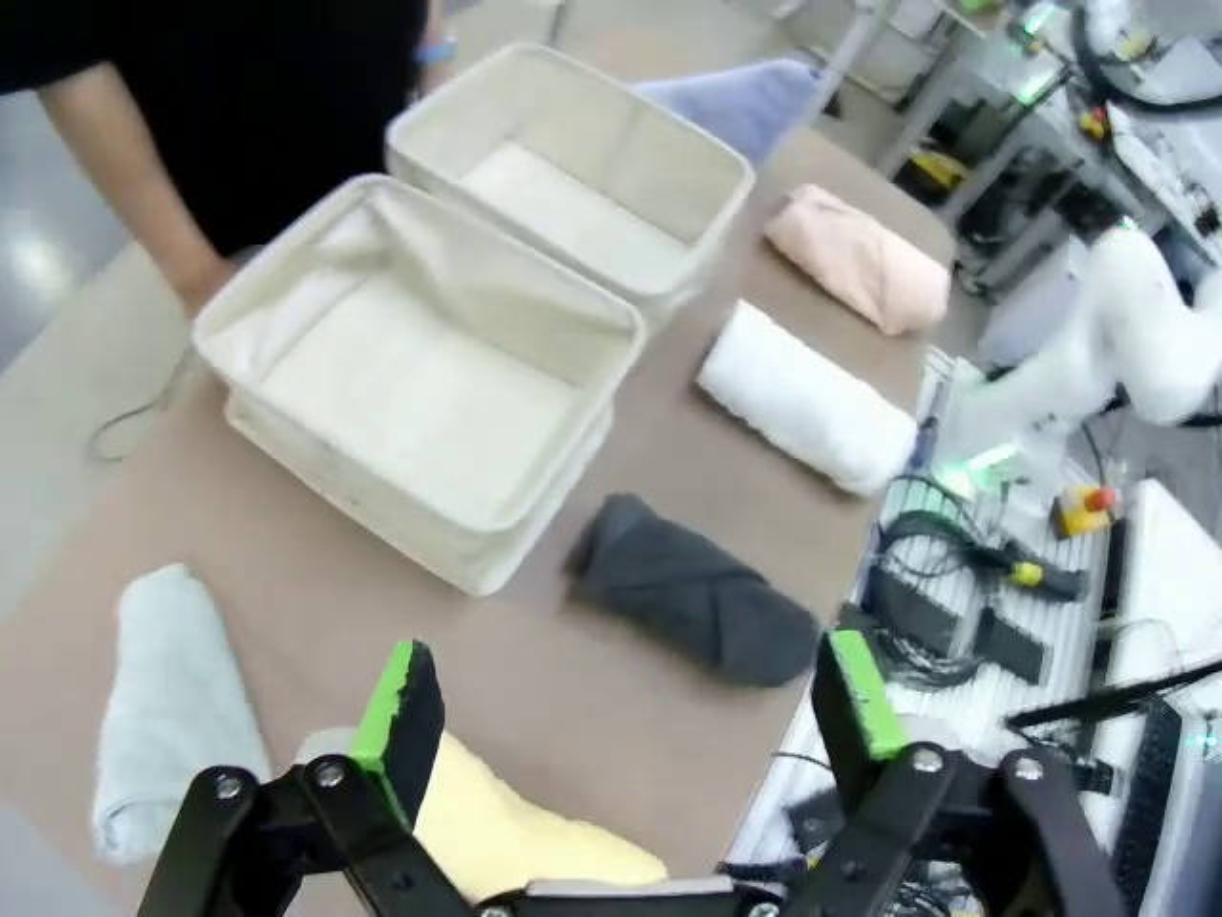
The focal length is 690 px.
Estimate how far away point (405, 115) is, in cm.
53.0
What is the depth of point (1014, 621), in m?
0.825
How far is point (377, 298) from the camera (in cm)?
60.1
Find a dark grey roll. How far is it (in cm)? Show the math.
Pixel: (642, 568)
Edges: (672, 643), (724, 552)
Apparent size = √((724 − 672)² + (643 − 552)²) = 105 px
True size ≈ 8.0 cm
Depth = focal length × true size / apparent size = 690 × 8.0 / 105 = 52.6 cm
